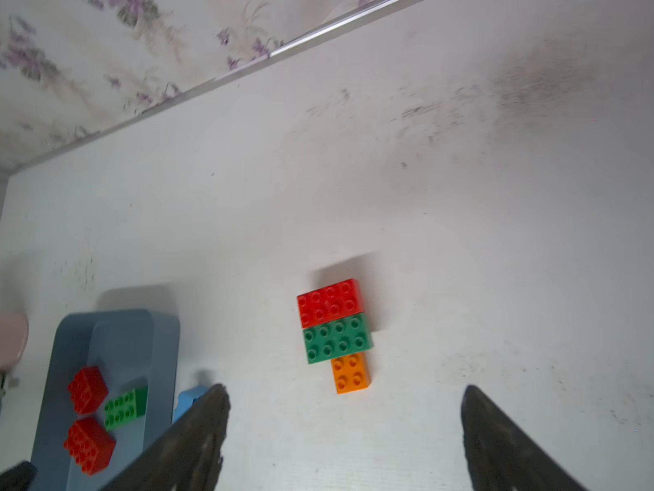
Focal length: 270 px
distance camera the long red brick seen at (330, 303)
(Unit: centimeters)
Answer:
27.2 centimetres
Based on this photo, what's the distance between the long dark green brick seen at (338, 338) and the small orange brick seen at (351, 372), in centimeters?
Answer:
3.8 centimetres
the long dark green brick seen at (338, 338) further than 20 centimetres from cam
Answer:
yes
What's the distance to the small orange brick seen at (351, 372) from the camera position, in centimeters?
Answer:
27.0 centimetres
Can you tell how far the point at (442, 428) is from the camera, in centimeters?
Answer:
25.0 centimetres
